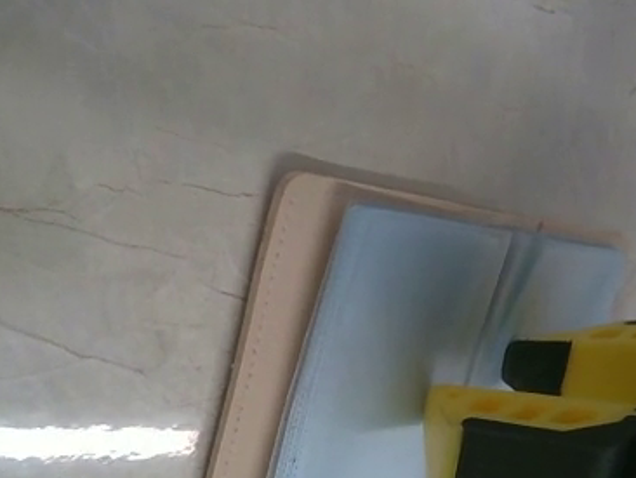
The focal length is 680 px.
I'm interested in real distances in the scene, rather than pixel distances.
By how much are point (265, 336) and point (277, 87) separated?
57 mm

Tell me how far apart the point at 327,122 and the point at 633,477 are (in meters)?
0.099

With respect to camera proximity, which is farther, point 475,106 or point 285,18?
point 475,106

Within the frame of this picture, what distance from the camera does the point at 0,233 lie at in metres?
0.122

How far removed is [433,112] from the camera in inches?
6.99

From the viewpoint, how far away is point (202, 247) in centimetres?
14.7

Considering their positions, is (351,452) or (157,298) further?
(351,452)

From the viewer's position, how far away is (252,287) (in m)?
0.157

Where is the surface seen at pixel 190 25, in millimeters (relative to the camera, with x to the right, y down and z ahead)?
(-24, -40, 134)

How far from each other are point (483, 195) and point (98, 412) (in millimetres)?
120

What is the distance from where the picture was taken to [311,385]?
0.567ft

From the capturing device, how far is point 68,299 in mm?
132

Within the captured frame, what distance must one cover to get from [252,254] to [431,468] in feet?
0.248

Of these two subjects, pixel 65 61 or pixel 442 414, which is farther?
pixel 442 414

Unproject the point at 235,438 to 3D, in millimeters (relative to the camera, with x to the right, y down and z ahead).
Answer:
(-20, 49, 164)

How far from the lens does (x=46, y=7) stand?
118 mm

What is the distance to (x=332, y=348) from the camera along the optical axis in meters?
0.173

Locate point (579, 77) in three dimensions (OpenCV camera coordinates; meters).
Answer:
(0.078, -0.048, 0.209)

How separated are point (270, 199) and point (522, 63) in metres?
0.086

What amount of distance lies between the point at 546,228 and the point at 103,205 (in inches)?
5.72

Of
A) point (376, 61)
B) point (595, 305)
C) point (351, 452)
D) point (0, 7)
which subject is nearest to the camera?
point (0, 7)

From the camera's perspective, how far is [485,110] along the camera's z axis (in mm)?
189

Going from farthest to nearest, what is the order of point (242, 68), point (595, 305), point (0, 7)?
point (595, 305) > point (242, 68) > point (0, 7)
